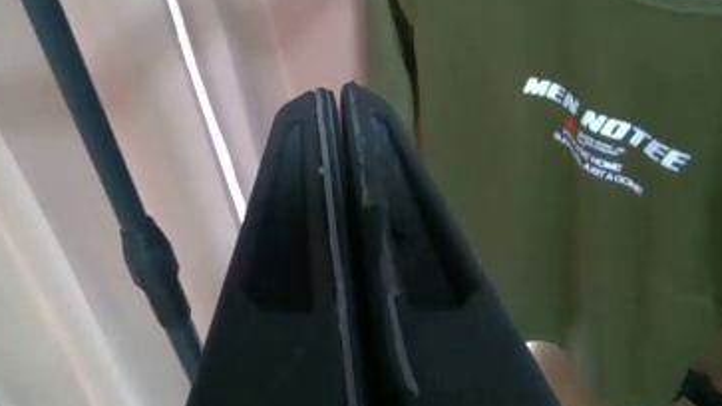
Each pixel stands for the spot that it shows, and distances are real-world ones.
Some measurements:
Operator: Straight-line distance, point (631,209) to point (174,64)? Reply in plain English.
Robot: Estimated: 19.3 inches.
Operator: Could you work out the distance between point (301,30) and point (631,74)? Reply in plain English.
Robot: That's roughly 14.1 inches.
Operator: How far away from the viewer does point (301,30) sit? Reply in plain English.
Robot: 29.0 inches from the camera.
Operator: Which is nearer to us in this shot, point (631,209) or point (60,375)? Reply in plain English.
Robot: Point (631,209).
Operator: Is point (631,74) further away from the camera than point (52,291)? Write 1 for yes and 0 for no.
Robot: 0
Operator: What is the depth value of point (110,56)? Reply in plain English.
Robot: Estimated at 25.8 inches.
